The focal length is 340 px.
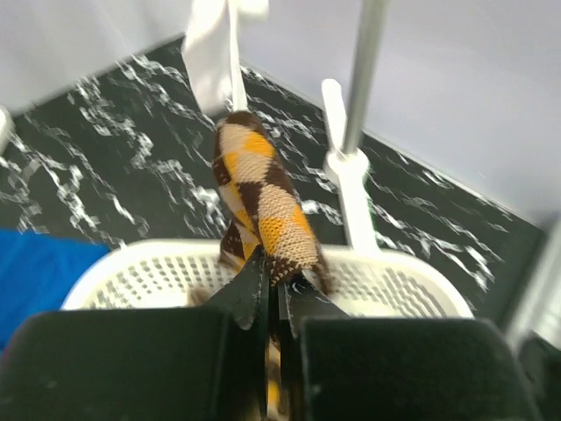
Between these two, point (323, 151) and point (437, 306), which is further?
point (323, 151)

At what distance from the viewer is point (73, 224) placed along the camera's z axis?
0.43 meters

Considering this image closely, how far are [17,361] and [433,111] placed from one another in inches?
22.48

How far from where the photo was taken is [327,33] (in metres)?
0.55

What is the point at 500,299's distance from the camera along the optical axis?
406 millimetres

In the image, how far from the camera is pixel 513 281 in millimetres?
422

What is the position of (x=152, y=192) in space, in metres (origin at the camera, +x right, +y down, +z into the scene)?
(-0.178, -0.029, 0.467)

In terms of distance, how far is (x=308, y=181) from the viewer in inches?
19.29

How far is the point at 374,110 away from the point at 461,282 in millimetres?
314

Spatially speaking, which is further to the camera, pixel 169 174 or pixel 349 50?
pixel 349 50

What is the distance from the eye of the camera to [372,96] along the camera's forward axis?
56.5cm

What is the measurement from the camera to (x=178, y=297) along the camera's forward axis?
0.38 meters

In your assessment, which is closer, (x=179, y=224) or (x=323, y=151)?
(x=179, y=224)

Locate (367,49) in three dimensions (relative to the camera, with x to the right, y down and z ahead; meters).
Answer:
(0.086, -0.163, 0.338)

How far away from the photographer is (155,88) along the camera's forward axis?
598 millimetres

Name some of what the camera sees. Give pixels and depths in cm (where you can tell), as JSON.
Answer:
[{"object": "white perforated basket", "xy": [399, 274], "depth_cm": 33.7}, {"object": "brown checked sock", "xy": [262, 199]}]

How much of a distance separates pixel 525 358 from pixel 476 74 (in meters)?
0.35

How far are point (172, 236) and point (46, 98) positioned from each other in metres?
0.37
